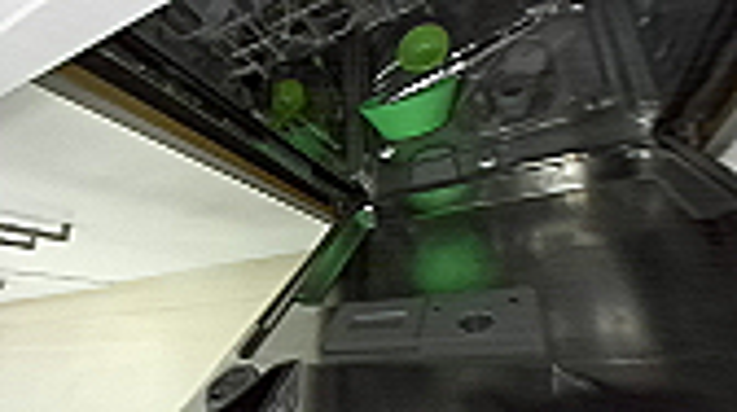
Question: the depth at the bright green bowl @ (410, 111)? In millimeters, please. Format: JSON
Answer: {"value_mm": 661}

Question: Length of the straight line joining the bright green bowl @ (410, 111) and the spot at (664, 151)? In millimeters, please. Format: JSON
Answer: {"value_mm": 355}

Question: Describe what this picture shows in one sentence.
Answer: A tilted, blurry view of an open dishwasher with a few green items inside, next to a white cabinet and a pale floor.

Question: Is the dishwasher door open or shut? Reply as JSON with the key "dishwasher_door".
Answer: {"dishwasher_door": "open"}

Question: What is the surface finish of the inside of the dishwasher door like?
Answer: Shiny, reflective dark metal

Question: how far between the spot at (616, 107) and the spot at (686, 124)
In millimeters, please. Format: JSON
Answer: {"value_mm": 91}

